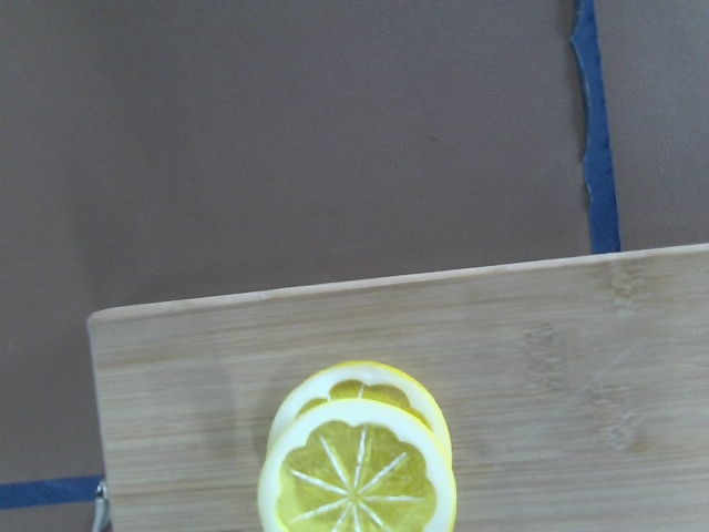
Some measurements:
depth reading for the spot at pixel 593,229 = 0.180 metres
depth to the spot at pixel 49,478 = 0.200 metres
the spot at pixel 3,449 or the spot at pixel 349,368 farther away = The spot at pixel 3,449
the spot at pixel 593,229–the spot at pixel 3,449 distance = 0.239 metres
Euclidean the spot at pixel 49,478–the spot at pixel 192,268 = 0.101 metres
